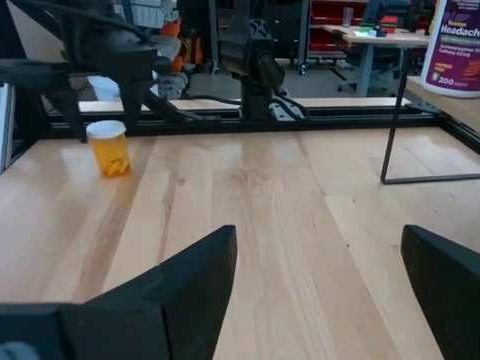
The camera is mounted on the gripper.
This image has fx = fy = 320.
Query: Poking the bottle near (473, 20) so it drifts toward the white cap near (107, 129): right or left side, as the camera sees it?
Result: Right
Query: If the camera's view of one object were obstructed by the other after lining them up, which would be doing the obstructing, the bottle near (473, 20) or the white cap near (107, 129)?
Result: The bottle
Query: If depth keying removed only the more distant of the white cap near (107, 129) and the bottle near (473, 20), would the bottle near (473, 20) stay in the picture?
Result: Yes
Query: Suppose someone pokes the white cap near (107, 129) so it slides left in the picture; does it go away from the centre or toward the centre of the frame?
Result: Away from the centre
